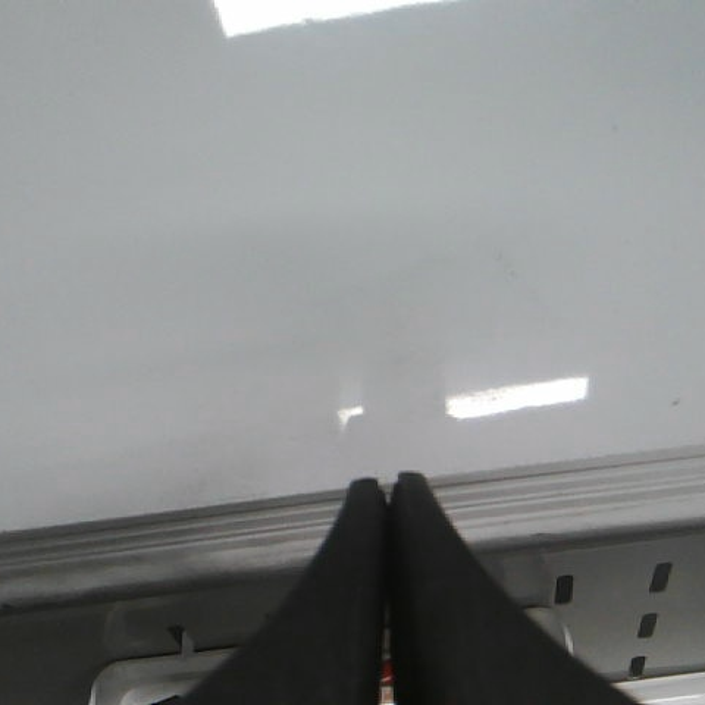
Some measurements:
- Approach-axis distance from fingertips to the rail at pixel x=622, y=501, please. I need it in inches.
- Roughly 2.2 inches ahead of the tips.
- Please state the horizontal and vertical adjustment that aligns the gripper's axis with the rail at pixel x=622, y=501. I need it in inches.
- Move 2.3 inches to the right and 1.2 inches down.
